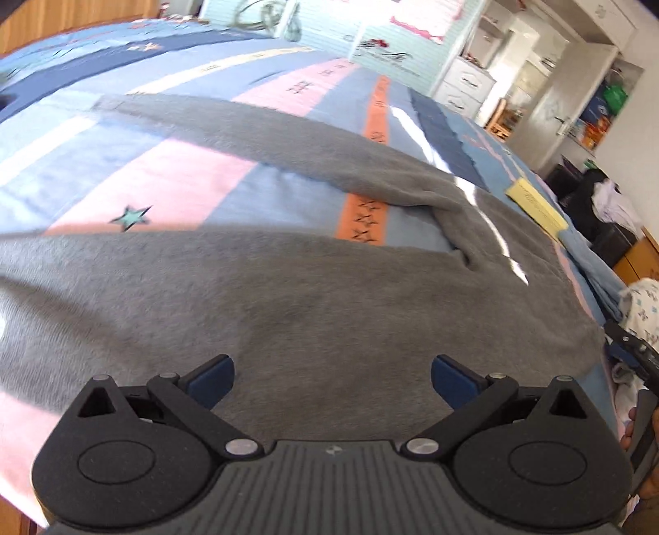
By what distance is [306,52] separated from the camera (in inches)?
42.64

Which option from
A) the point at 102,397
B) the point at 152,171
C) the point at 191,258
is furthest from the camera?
the point at 152,171

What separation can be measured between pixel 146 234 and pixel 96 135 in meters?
0.227

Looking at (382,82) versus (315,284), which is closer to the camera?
(315,284)

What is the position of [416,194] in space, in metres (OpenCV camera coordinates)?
(0.101, -0.110, 0.355)

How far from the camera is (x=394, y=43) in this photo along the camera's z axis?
69.71 inches

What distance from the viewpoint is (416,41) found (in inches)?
68.12

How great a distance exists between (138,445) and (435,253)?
29.3 cm

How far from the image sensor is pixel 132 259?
178 mm

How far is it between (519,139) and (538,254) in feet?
10.034

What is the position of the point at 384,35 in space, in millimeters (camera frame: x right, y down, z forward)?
(384, -1888, 1734)

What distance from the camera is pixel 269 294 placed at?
204 mm

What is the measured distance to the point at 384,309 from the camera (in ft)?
0.753

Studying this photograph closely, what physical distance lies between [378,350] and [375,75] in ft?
4.566

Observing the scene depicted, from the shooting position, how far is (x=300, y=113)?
0.480 m

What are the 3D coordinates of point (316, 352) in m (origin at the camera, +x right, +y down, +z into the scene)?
(-0.011, 0.042, 0.188)

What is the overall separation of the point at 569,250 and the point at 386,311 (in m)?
0.633

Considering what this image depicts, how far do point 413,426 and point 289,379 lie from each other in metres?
0.082

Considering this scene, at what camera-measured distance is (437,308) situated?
0.823 ft

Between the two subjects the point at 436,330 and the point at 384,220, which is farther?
the point at 384,220

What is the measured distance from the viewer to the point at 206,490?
0.046m

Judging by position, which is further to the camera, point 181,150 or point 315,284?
point 181,150

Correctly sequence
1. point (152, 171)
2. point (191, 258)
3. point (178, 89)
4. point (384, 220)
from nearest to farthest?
point (191, 258) → point (152, 171) → point (384, 220) → point (178, 89)
